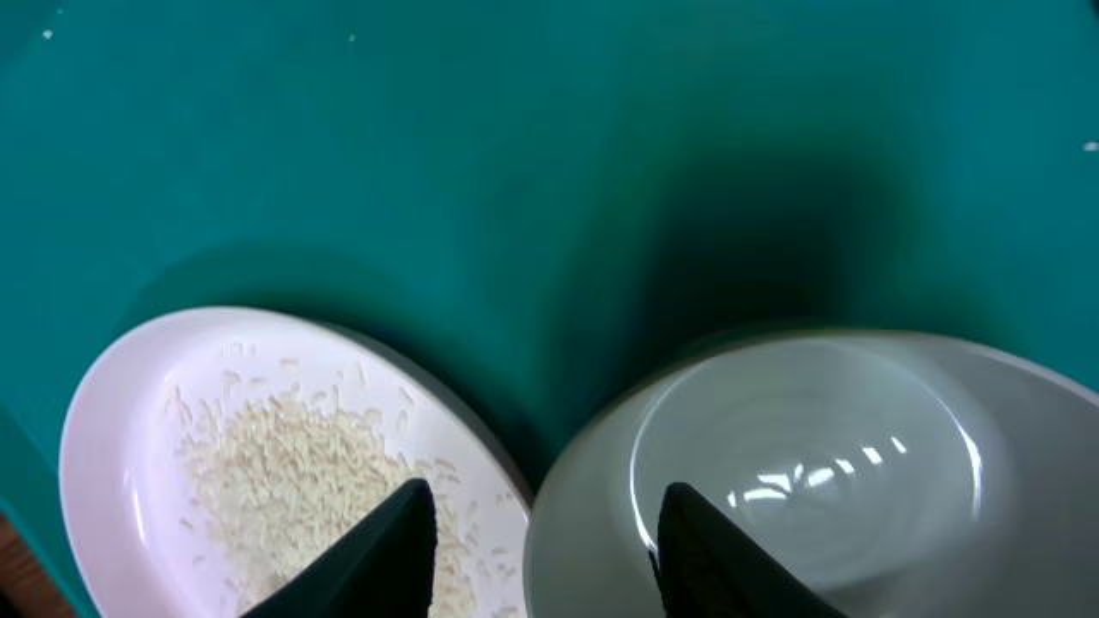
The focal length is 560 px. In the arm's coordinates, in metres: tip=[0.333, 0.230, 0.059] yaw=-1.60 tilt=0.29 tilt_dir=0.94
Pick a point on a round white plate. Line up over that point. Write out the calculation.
Round white plate: at (200, 345)
Going straight down, the gripper lands at: (600, 374)
Gap right in the picture ≈ -0.122 m
Gap up in the picture ≈ 0.001 m
Picture right, in the arm's axes = (cos(yaw), sin(yaw)) = (cos(-1.60), sin(-1.60)) = (-0.029, -1.000)
Picture up, in the arm's axes = (-sin(yaw), cos(yaw)) = (1.000, -0.029)
Move = gap right × picture right + gap up × picture up = -0.122 × (-0.029, -1.000) + 0.001 × (1.000, -0.029) = (0.005, 0.122) m
Target = tip + move = (0.333, 0.230) + (0.005, 0.122) = (0.338, 0.352) m
Distance to move = √(0.005² + 0.122²) = 0.122 m
Lined up already (within 0.02 m)? 0.122 ≥ 0.02, so no
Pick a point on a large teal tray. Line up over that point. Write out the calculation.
Large teal tray: at (540, 186)
Going straight down, the gripper lands at: (600, 374)
Gap right in the picture ≈ -0.018 m
Gap up in the picture ≈ 0.050 m
Picture right, in the arm's axes = (cos(yaw), sin(yaw)) = (cos(-1.60), sin(-1.60)) = (-0.029, -1.000)
Picture up, in the arm's axes = (-sin(yaw), cos(yaw)) = (1.000, -0.029)
Move = gap right × picture right + gap up × picture up = -0.018 × (-0.029, -1.000) + 0.050 × (1.000, -0.029) = (0.051, 0.017) m
Target = tip + move = (0.333, 0.230) + (0.051, 0.017) = (0.384, 0.247) m
Distance to move = √(0.051² + 0.017²) = 0.054 m
Lined up already (within 0.02 m)? 0.054 ≥ 0.02, so no
